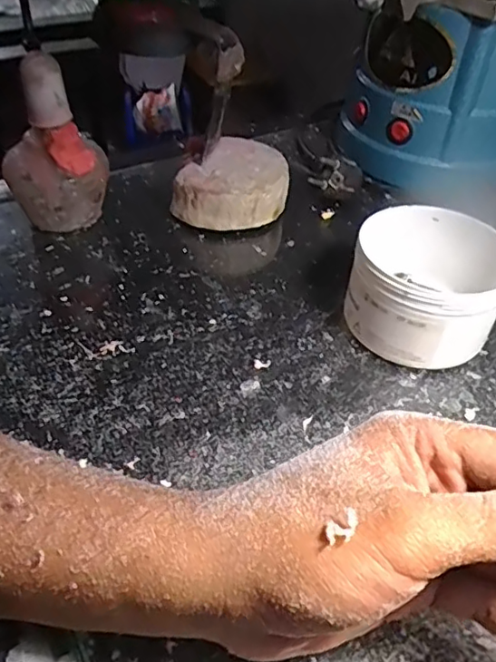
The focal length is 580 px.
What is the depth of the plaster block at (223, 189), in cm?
46.8
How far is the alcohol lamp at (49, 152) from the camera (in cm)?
42.0
